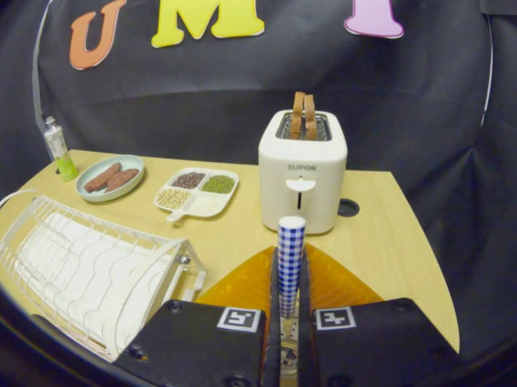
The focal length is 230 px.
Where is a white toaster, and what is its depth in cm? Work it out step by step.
Location: (301, 163)
Opposite edges: (260, 171), (344, 173)
Size in the image = √((344 - 260)² + (173 - 171)²) = 84 px
Real size ≈ 10.8 cm
Distance = focal length · real size / size in the image = 230 · 10.8 / 84 = 29.6 cm
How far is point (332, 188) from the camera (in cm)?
29.0
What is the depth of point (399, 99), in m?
0.548
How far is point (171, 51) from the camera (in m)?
0.498
